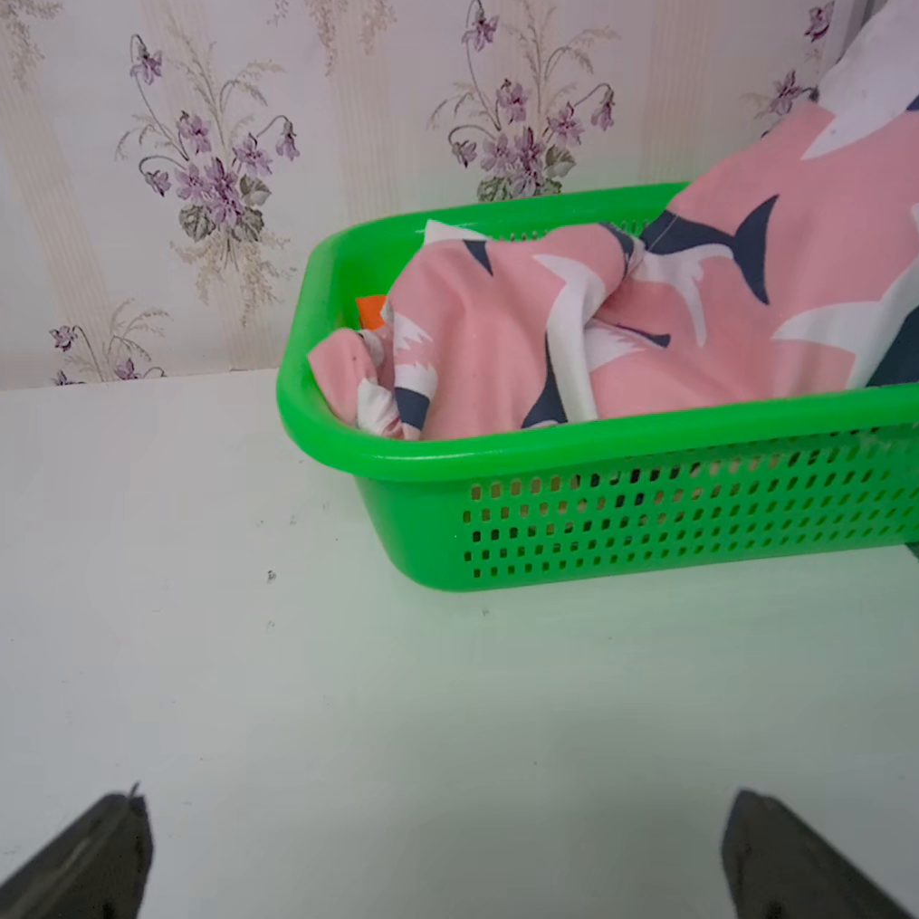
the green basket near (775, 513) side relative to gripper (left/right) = right
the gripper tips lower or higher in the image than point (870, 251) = lower
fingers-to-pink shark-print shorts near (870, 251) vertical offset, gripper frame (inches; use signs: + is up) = 2.3
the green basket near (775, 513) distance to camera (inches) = 9.9
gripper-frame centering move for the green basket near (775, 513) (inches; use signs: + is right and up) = (5.7, -1.4)
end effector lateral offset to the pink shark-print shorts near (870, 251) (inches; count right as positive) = 6.8
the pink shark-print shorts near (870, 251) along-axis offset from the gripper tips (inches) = 7.3
